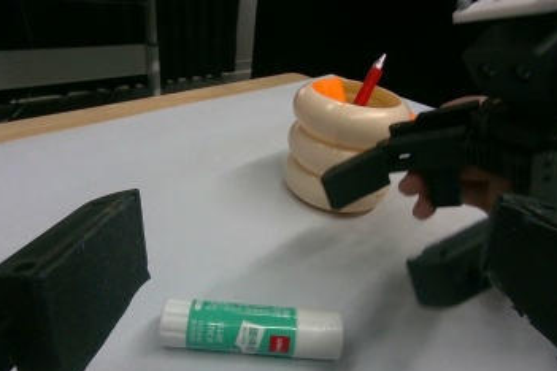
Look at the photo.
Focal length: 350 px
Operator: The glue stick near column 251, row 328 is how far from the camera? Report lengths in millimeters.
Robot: Looks like 178 millimeters.
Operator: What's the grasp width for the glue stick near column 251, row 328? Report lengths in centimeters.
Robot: Around 2.5 centimeters, I'd say.
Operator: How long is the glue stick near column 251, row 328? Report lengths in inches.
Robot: 3.8 inches.
